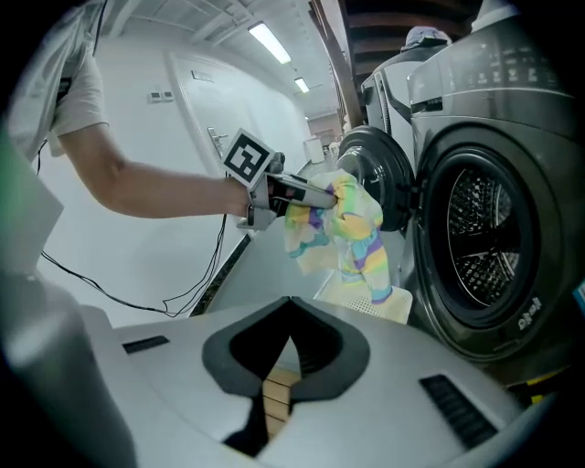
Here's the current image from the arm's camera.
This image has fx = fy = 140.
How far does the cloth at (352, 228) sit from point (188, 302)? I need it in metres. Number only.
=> 1.070
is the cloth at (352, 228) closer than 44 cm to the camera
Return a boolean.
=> true
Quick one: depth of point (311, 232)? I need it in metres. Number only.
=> 0.238
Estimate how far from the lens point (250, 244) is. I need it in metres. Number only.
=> 1.367
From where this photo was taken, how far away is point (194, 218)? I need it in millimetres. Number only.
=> 866
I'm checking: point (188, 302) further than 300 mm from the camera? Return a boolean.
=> true
